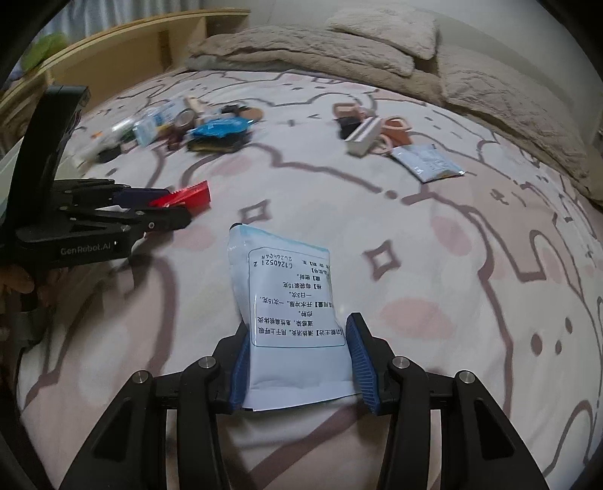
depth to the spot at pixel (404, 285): 14.1 cm.
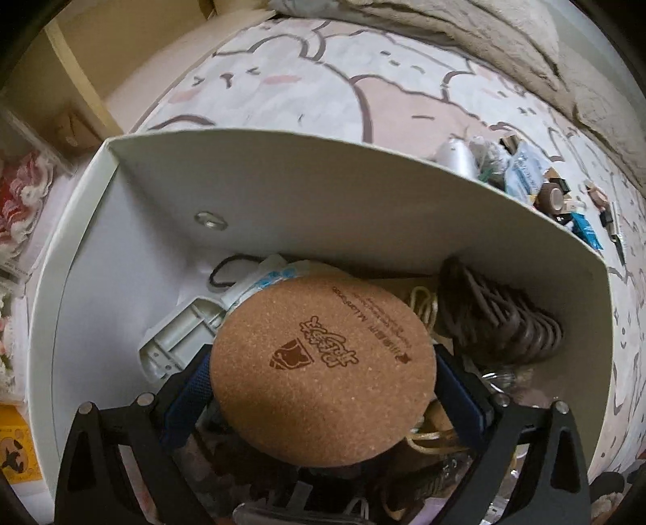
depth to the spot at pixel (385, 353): 10.1 cm.
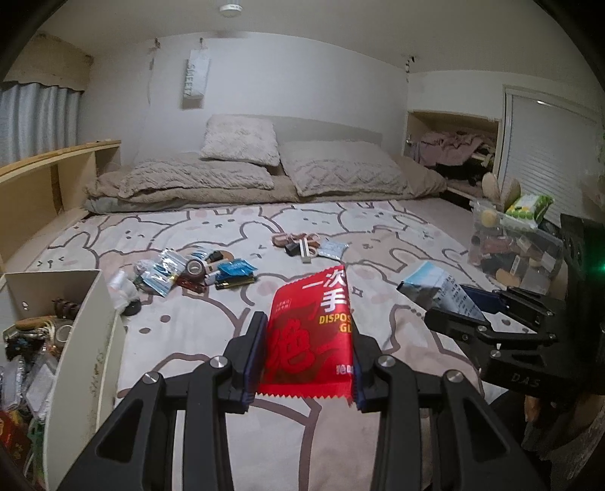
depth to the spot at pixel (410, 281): 16.1 cm.
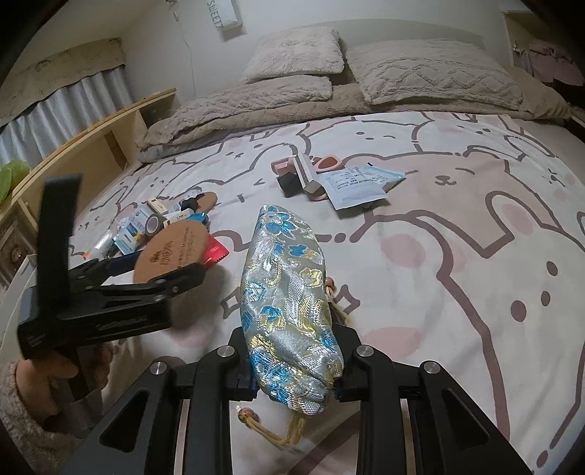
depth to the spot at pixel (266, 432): 10.4 cm.
